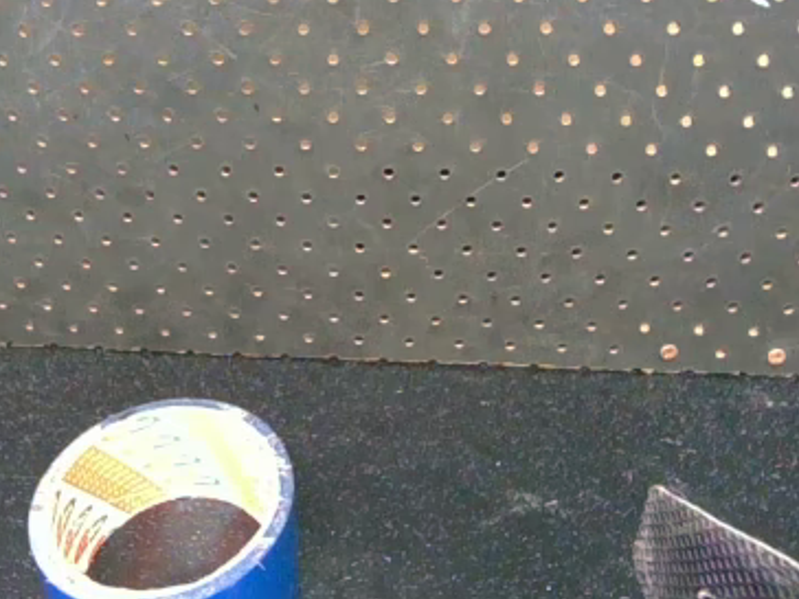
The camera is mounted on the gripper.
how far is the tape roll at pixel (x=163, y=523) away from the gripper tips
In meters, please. 0.210
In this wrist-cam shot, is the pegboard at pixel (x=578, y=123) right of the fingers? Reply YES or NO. YES
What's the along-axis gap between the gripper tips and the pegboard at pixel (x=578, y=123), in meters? 0.240
